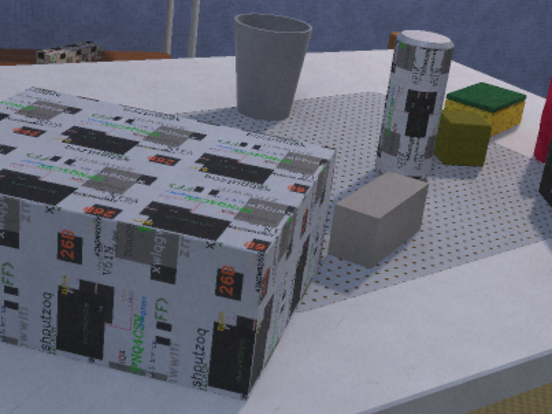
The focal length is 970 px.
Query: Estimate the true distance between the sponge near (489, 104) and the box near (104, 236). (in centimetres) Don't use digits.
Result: Sixty-three centimetres
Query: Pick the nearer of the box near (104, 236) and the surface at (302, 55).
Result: The box near (104, 236)
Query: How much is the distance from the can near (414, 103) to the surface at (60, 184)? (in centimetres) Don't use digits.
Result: Forty centimetres
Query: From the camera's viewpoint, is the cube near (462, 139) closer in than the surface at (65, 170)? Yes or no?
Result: No
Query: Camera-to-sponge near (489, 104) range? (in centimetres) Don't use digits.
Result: One hundred six centimetres
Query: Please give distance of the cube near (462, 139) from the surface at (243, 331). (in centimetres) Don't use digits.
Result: Forty-nine centimetres
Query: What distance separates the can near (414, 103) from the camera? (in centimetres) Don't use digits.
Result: Eighty-seven centimetres
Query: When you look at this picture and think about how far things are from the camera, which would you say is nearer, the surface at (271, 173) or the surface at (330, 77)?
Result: The surface at (271, 173)
